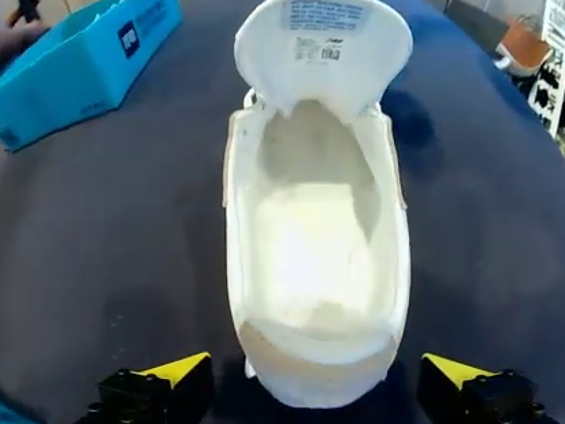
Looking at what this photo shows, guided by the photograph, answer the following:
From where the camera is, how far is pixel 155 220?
0.805ft

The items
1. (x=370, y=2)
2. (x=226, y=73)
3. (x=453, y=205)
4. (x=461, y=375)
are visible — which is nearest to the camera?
(x=461, y=375)

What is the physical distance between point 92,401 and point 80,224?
176 mm

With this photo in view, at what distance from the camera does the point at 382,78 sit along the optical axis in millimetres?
124

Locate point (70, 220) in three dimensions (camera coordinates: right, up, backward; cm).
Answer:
(-23.8, -0.1, -26.0)

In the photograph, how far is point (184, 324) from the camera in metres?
0.195

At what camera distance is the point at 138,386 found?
64mm

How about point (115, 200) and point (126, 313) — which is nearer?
point (126, 313)

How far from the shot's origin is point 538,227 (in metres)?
0.209

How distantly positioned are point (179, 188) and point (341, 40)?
198 mm

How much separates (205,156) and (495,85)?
0.455 metres

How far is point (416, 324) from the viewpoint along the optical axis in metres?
0.180

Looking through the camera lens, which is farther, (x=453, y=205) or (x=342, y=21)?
(x=453, y=205)

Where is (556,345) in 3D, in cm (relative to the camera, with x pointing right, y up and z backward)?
(23.9, -11.0, -14.7)

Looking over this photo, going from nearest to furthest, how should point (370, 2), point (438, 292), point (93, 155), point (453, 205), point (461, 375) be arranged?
point (461, 375) → point (370, 2) → point (438, 292) → point (453, 205) → point (93, 155)

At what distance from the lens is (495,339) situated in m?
0.163

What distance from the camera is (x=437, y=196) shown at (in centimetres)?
23.6

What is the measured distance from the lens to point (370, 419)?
14.9cm

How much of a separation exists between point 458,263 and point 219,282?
0.191m

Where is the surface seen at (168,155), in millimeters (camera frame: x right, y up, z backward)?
(-121, 62, -288)

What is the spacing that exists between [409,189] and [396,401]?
0.178 meters

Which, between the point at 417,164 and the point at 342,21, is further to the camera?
the point at 417,164

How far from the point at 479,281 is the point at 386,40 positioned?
0.637 feet
